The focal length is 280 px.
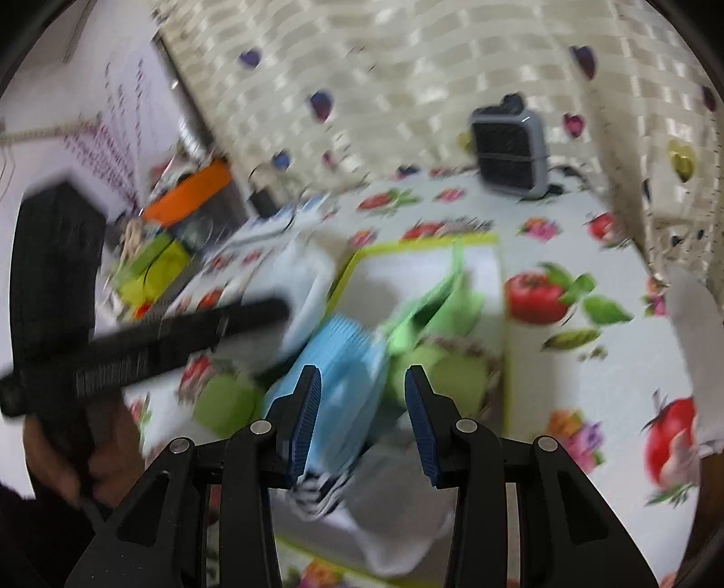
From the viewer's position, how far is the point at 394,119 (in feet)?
1.43

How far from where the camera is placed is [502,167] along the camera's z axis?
1.047ft

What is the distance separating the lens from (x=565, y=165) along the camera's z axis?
0.37 m

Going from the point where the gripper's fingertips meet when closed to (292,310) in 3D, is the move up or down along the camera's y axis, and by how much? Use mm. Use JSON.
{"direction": "up", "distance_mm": 32}

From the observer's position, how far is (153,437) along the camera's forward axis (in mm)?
257

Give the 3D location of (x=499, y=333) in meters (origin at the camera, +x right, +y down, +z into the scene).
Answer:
(0.110, 0.023, 0.200)

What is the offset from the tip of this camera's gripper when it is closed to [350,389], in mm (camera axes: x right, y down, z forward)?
(-6, 11, 18)

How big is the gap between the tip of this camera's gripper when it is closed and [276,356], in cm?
5.9

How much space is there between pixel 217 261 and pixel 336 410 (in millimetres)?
586

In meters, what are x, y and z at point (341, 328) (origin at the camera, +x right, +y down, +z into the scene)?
(-0.011, 0.014, 0.163)

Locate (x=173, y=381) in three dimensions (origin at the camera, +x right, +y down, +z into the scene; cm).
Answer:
(-27.0, 11.2, 32.5)

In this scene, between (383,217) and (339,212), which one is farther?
(339,212)

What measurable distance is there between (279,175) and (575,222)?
0.61 metres

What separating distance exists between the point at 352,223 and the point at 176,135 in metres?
0.66

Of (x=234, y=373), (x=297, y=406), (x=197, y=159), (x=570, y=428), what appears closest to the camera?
(x=297, y=406)

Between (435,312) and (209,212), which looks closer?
(435,312)

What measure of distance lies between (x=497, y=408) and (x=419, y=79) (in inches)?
20.14

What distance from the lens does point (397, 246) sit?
29.1 cm

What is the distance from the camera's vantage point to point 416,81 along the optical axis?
0.37 meters

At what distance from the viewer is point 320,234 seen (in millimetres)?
306

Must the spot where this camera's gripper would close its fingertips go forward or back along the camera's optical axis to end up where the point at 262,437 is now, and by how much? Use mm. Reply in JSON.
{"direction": "back", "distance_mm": 58}

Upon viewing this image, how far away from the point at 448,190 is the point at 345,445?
42.4 cm

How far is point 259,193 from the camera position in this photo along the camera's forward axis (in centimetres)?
54.3

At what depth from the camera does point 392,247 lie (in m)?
0.29

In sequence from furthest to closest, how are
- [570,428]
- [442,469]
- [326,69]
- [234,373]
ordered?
[326,69] > [234,373] > [570,428] > [442,469]

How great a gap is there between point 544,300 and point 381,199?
36.4 cm

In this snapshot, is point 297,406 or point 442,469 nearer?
point 442,469
